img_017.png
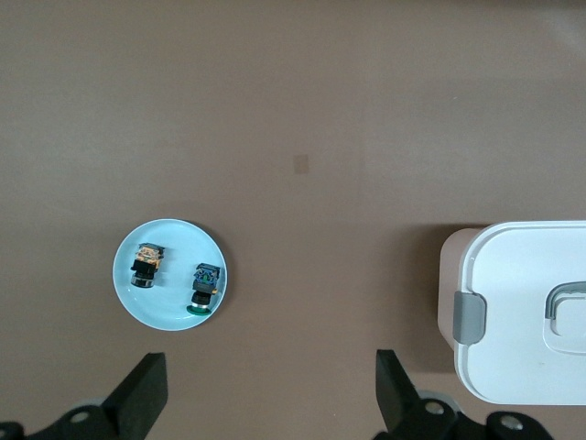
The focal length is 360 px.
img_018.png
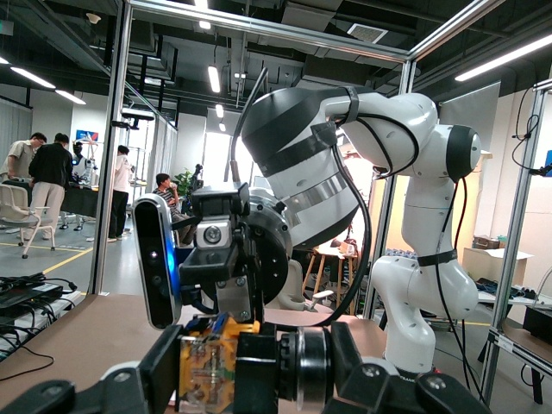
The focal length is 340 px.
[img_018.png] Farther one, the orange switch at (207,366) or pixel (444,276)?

Pixel (444,276)

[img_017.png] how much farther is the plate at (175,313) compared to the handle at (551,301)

6.1 in

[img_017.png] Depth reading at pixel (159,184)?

22.5 in

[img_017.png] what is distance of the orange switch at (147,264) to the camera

21.9 in

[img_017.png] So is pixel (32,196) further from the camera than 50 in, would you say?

Nope

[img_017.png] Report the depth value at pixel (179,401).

24.0 in

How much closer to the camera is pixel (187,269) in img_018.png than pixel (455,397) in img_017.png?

17.0 in

